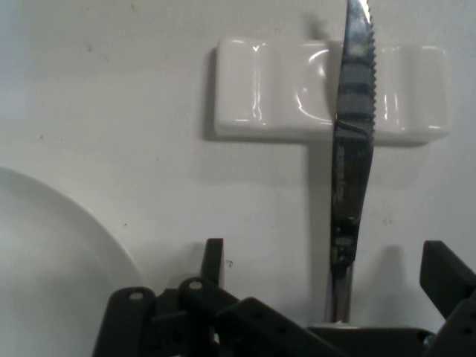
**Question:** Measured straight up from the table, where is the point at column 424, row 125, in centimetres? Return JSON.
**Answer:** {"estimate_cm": 1.6}

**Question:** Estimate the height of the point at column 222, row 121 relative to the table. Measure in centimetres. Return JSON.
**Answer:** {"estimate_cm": 1.6}

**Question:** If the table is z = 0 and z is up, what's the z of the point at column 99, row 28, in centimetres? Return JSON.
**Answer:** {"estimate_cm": 0.0}

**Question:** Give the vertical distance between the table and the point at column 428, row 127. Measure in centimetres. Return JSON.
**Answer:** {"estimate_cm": 1.6}

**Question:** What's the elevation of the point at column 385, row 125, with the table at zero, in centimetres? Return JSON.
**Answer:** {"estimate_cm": 1.5}

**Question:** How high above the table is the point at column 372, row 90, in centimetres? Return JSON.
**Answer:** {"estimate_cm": 1.9}

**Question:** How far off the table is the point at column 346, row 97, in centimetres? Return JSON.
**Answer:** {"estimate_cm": 1.9}

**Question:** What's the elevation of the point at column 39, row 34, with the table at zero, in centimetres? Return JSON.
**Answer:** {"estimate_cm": 0.0}

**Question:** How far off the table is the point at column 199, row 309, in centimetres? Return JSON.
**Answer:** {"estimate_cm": 9.0}

